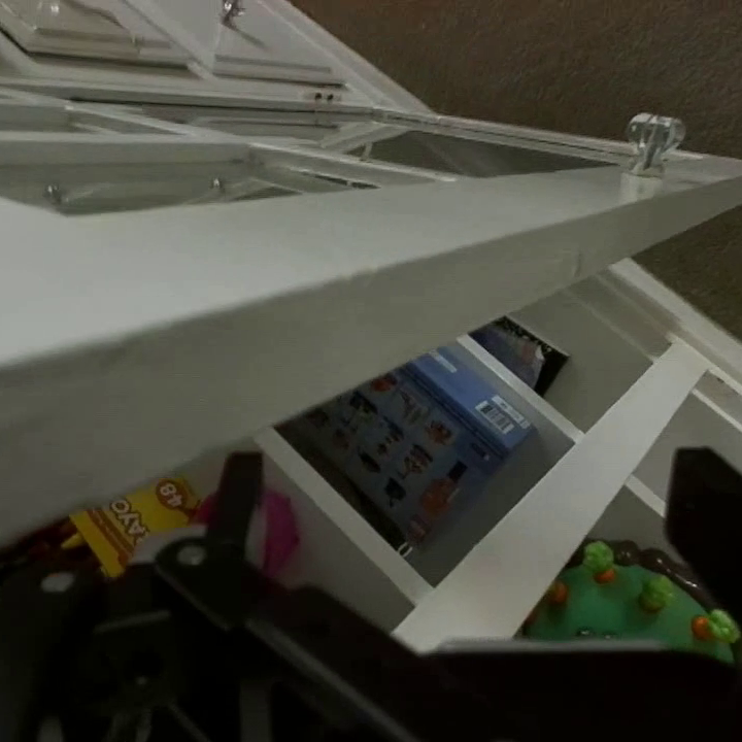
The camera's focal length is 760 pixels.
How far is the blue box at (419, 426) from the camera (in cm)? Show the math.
Actual size ~ 15.6 cm
Opposite edges: (358, 487), (476, 371)
Apparent size = sqrt((476 - 358)**2 + (487 - 371)**2) = 165 px
Depth = focal length * actual size / apparent size = 760 * 15.6 / 165 = 71.9 cm
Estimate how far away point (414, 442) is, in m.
0.661
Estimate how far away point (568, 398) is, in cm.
94.8
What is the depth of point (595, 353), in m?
0.925
